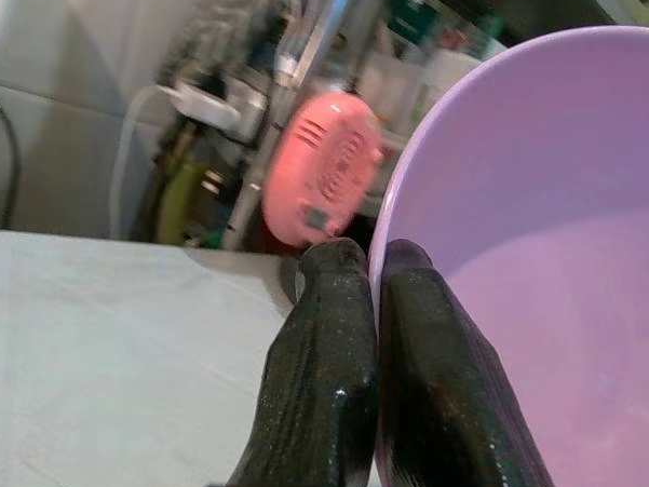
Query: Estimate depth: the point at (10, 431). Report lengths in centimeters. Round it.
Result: 20 cm.
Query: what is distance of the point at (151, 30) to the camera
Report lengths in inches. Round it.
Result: 27 in.
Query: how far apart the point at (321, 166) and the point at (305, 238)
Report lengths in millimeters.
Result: 71 mm.
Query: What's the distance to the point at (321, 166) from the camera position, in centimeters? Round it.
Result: 40 cm.
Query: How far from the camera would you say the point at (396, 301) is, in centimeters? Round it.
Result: 7 cm.
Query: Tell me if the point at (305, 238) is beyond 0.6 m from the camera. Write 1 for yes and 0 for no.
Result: 0
